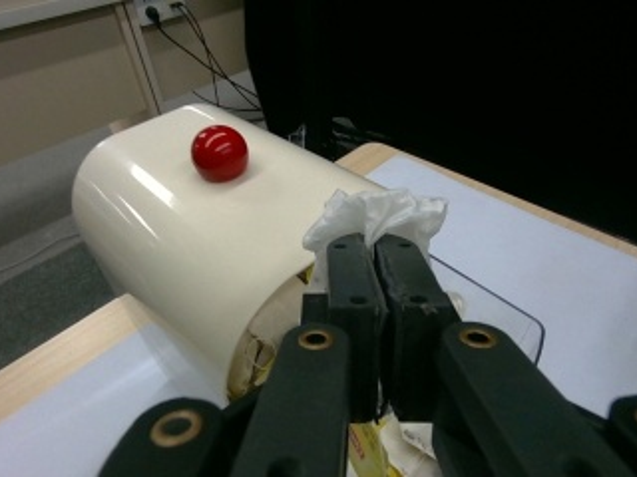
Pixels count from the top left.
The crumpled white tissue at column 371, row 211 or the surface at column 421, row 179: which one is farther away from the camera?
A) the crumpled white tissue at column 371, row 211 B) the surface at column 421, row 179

B

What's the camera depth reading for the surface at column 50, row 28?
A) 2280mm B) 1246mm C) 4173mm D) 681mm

B

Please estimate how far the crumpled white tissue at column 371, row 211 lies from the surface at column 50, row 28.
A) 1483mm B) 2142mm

A

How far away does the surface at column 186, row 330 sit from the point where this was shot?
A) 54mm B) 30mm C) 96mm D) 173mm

D

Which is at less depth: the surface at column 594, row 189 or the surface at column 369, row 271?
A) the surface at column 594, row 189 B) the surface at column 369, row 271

B

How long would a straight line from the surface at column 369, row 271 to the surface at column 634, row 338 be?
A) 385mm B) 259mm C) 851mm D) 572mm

A

